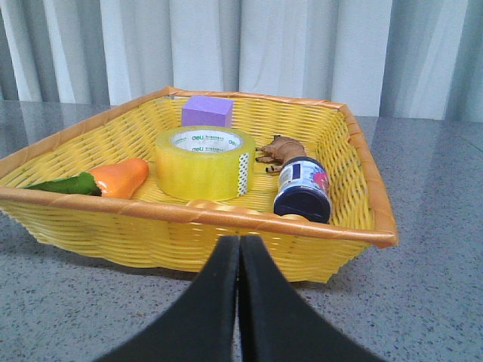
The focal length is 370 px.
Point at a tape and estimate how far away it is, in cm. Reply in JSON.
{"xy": [204, 161], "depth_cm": 35.7}
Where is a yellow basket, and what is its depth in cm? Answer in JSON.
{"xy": [152, 229], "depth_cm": 24.0}
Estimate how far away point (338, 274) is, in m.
0.29
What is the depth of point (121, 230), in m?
0.25
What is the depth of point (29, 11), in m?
0.71
